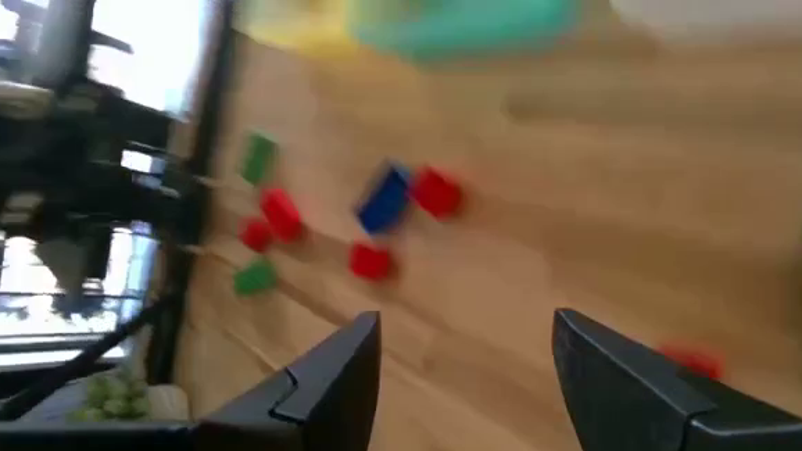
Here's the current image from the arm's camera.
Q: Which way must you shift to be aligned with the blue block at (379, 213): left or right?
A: left
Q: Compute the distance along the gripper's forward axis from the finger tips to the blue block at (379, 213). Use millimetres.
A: 310 mm
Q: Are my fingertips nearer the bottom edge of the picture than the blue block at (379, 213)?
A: yes
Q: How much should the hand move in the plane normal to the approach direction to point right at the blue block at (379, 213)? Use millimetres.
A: 58 mm left and 59 mm down
